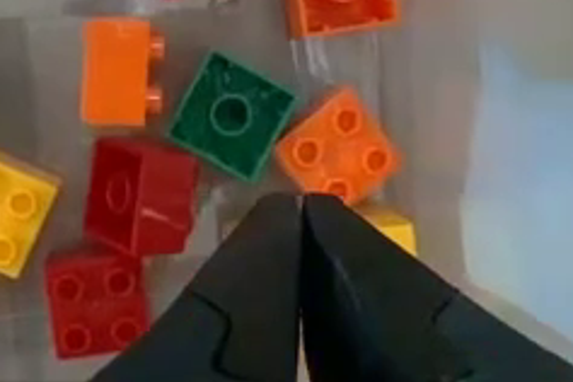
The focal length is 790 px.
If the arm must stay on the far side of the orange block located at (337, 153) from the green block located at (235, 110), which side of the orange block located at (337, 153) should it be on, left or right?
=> Right
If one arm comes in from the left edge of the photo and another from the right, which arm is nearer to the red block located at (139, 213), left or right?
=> Left
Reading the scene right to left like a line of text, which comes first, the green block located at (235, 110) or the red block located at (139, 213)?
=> The green block
